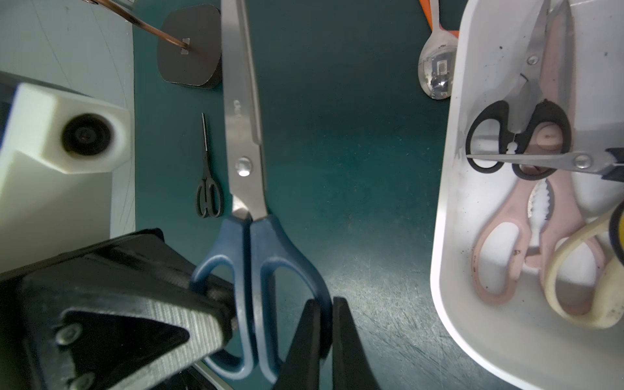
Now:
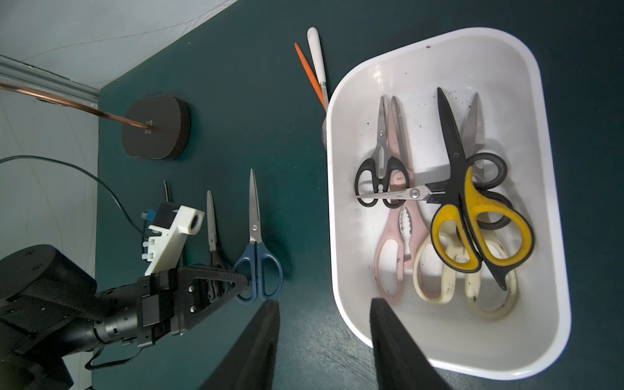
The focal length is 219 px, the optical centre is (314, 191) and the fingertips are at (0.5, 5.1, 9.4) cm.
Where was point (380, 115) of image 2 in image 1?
[537, 30]
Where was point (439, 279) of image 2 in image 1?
[588, 290]
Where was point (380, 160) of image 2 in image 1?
[520, 104]
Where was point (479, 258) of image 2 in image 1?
out of view
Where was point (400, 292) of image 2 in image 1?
[510, 293]
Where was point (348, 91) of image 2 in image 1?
out of view
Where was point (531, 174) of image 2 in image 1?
out of view
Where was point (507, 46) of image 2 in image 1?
out of view
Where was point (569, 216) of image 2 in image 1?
out of view
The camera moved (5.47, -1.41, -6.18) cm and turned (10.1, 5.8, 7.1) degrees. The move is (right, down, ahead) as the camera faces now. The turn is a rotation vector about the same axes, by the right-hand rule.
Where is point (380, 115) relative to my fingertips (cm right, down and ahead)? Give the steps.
Match in image 1: (537, 30)
Lens distortion: small
Corrected for the turn = (537, 30) rotated by (-10.1, -5.8, -7.1) degrees = (461, 73)
Shift in x = 461 − 380 = 81 px
Pixels from centre = 461 − 314 = 147 px
Depth = (focal length × move right − pixels from centre × move ahead) ÷ shift = (219 × 5.47 − 147 × (-6.18)) ÷ 81 = (1197.93 − (-908.46)) ÷ 81 = 2106.39 ÷ 81 = 26.0 cm
Right of the camera ≈ 7.8 cm
Down from the camera ≈ -8.4 cm
Offset = (right, down, depth) − fingertips = (7.8, -8.4, 26.0) − (0.5, 5.1, 9.4) = (7.3, -13.5, 16.6) cm
Between the fingers? no
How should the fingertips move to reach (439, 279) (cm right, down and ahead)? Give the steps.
Match in image 1: (588, 290)
Lens distortion: small
Corrected for the turn = (588, 290) rotated by (-10.1, -5.8, -7.1) degrees = (567, 292)
Shift in x = 567 − 439 = 128 px
Pixels from centre = 567 − 314 = 253 px
Depth = (focal length × move right − pixels from centre × move ahead) ÷ shift = (219 × 5.47 − 253 × (-6.18)) ÷ 128 = (1197.93 − (-1563.54)) ÷ 128 = 2761.47 ÷ 128 = 21.6 cm
Right of the camera ≈ 12.3 cm
Down from the camera ≈ 8.1 cm
Offset = (right, down, depth) − fingertips = (12.3, 8.1, 21.6) − (0.5, 5.1, 9.4) = (11.8, 3.0, 12.2) cm
Between the fingers? no
